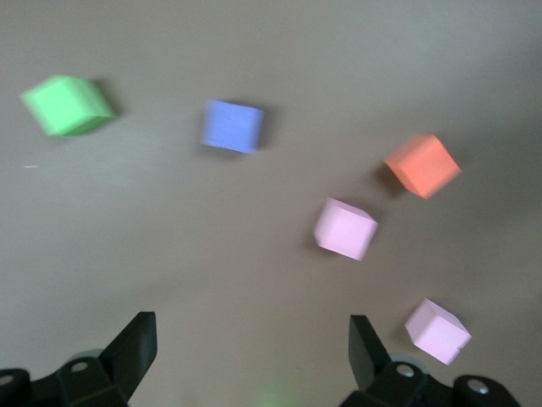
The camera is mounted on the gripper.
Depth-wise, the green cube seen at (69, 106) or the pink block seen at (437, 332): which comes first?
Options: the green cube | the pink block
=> the green cube
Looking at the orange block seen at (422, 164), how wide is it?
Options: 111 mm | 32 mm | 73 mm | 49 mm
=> 73 mm
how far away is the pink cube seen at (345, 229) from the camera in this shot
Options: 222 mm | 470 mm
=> 470 mm
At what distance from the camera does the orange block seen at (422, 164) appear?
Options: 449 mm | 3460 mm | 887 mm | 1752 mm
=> 449 mm
